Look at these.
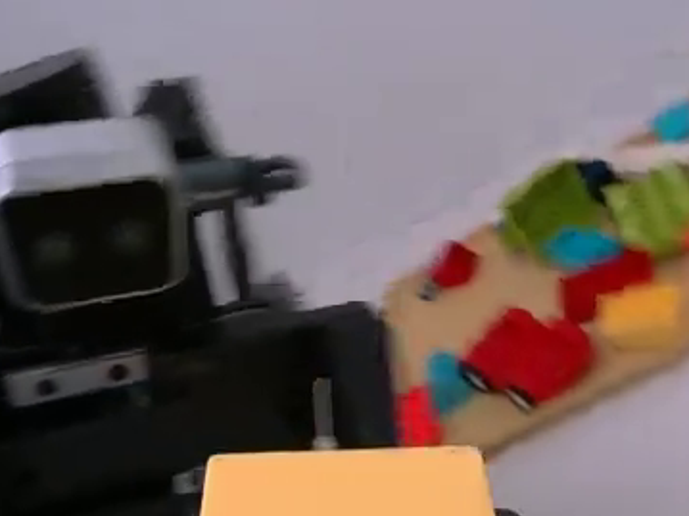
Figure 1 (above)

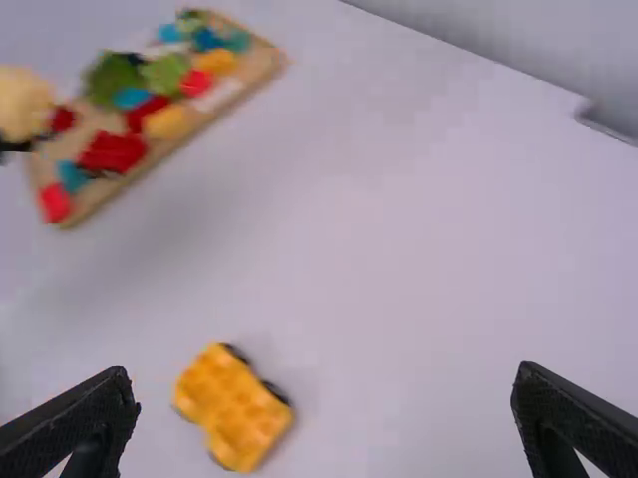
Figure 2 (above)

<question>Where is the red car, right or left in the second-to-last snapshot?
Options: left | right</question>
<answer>right</answer>
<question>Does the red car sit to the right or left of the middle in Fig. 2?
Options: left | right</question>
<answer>left</answer>
